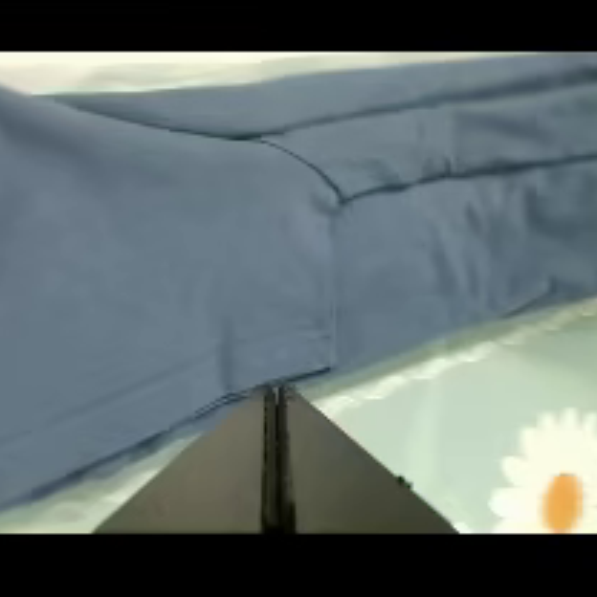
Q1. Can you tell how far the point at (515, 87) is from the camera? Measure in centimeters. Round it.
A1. approx. 41 cm

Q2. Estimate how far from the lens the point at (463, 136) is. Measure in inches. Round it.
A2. approx. 15 in

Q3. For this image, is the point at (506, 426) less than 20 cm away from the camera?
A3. no

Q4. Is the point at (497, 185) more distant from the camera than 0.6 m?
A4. no

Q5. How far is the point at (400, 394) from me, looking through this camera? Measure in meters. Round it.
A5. approx. 0.37 m

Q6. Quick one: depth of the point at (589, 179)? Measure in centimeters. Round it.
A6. approx. 45 cm

